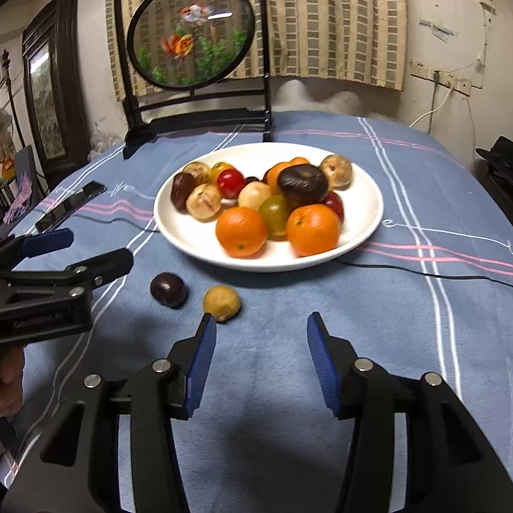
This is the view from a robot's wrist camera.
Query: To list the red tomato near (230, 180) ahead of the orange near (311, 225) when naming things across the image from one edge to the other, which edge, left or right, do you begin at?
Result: left
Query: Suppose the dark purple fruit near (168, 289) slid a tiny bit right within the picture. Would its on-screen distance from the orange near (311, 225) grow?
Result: no
